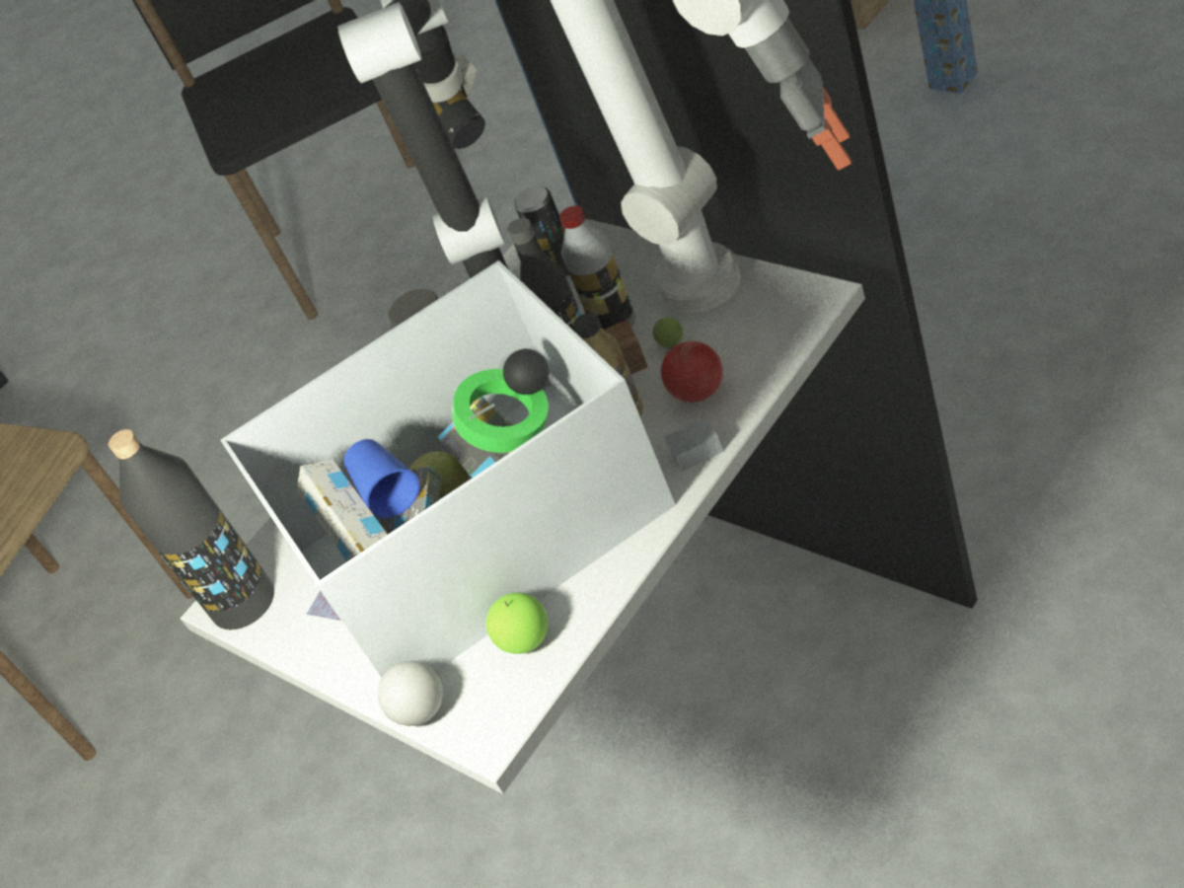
> Please verify whether the lens is less than 1.1 meters from the ball at pixel column 409, row 694. Write 1 for yes and 0 for no.
0
> In this picture, how far from the camera is the box at pixel column 338, row 508? I need it in m. Just the number.
1.9
> Answer this for the image: the bottle at pixel column 594, row 270 closer to the camera than the surface at column 885, row 743? Write 1 for yes and 0 for no.
1
> Looking at this photo, what's the depth of the surface at column 686, row 227? I need it in m. Just the number.
2.1
